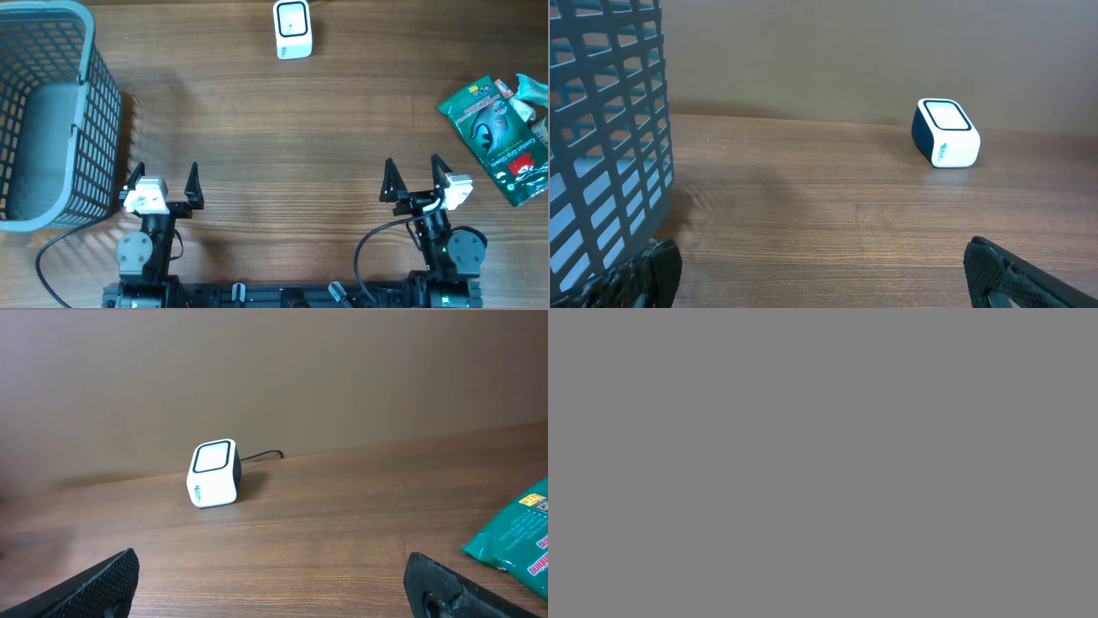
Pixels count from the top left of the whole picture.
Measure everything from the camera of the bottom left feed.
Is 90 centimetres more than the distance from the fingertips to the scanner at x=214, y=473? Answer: Yes
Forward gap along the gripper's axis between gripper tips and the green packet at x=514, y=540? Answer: Approx. 14.8 centimetres.
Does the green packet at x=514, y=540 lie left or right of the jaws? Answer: Right.
